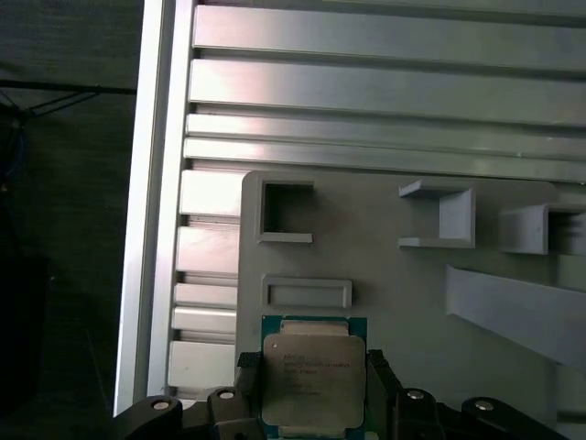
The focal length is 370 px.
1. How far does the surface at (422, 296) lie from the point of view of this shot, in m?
0.245
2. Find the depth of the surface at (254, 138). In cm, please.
25.9
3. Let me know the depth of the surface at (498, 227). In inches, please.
9.7
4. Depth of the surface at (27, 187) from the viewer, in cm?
112.1
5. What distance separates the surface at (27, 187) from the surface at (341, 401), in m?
1.302
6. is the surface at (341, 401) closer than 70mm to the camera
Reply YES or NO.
NO
